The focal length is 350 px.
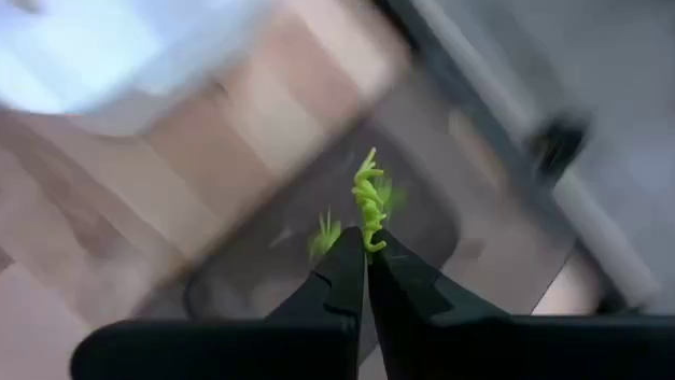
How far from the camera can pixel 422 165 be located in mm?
257

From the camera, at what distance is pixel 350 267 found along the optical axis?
78mm

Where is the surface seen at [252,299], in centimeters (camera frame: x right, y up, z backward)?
(-5.2, -6.7, -21.3)

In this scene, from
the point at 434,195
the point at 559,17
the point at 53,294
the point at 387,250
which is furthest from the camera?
the point at 559,17

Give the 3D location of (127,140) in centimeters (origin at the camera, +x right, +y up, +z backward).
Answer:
(-12.1, 2.9, -20.1)

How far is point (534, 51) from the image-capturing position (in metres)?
0.301

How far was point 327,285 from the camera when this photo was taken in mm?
69

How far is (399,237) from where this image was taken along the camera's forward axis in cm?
24.8

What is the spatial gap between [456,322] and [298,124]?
0.194 metres

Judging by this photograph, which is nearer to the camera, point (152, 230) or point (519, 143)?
point (152, 230)

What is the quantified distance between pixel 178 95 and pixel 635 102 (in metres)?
0.404

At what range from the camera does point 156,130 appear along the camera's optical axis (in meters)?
0.206

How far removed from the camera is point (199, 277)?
8.11 inches

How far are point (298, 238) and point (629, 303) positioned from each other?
0.285m

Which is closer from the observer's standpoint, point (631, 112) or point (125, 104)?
point (125, 104)

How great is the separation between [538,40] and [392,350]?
0.325 metres

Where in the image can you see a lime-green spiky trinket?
(369, 201)

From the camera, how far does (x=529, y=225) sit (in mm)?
283
